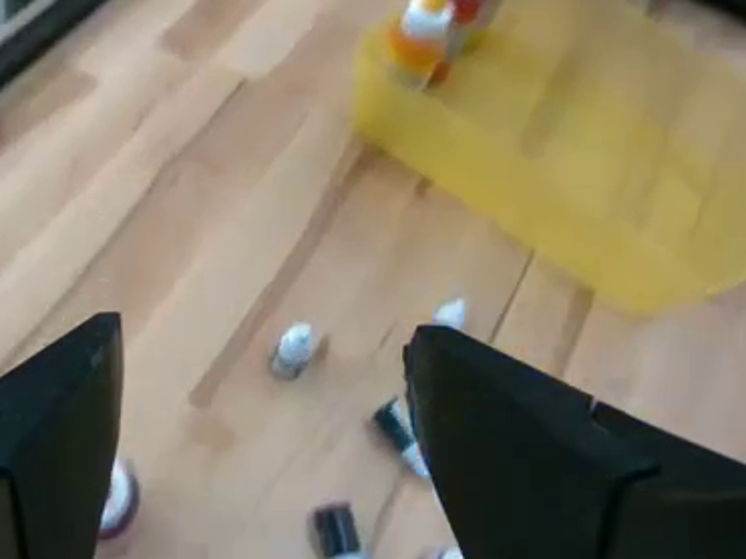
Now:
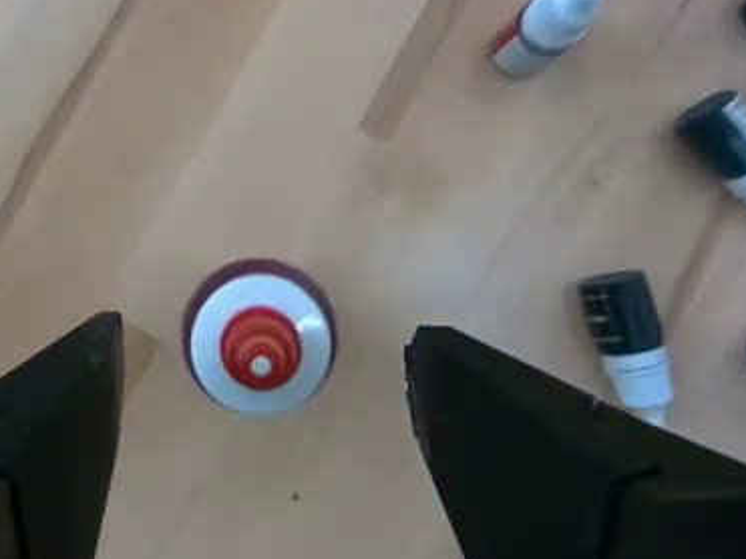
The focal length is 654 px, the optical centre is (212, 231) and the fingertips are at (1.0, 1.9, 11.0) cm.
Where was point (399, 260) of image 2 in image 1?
[207, 486]
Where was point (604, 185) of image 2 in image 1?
[334, 449]
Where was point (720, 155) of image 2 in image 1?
[394, 435]
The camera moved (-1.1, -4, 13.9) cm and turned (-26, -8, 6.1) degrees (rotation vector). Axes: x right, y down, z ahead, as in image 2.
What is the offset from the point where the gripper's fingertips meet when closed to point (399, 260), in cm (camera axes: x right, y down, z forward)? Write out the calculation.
Match in image 1: (207, 486)
Lens distortion: small
Without the rotation = (207, 486) rotated by (26, 8, -6.1) degrees = (308, 173)
Parallax in x = 308 - 399 = -91 px
Pixels from centre = 308 - 212 = 96 px
Depth = (focal length · move right - pixels from centre · move ahead) / parallax = (654 · (-1.1) - 96 · 13.9) / (-91) = (-719.4 - 1334.4) / (-91) = -2053.8 / (-91) = 22.6 cm
Right of the camera = (x - centre x) · depth / focal length = (399 - 212) · 22.6 / 654 = 6.5 cm
Down from the camera = (y - centre y) · depth / focal length = (260 - 231) · 22.6 / 654 = 1.0 cm
Offset = (right, down, depth) - fingertips = (6.5, 1.0, 22.6) - (1.0, 1.9, 11.0) = (5.5, -0.9, 11.6) cm
Between the fingers? no
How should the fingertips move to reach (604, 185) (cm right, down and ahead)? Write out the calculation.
Match in image 1: (334, 449)
Lens distortion: small
Without the rotation = (334, 449) rotated by (26, 8, -6.1) degrees = (433, 127)
Parallax in x = 433 - 604 = -171 px
Pixels from centre = 433 - 212 = 221 px
Depth = (focal length · move right - pixels from centre · move ahead) / parallax = (654 · (-1.1) - 221 · 13.9) / (-171) = (-719.4 - 3071.9) / (-171) = -3791.3 / (-171) = 22.2 cm
Right of the camera = (x - centre x) · depth / focal length = (604 - 212) · 22.2 / 654 = 13.3 cm
Down from the camera = (y - centre y) · depth / focal length = (185 - 231) · 22.2 / 654 = -1.6 cm
Offset = (right, down, depth) - fingertips = (13.3, -1.6, 22.2) - (1.0, 1.9, 11.0) = (12.3, -3.5, 11.2) cm
Between the fingers? no
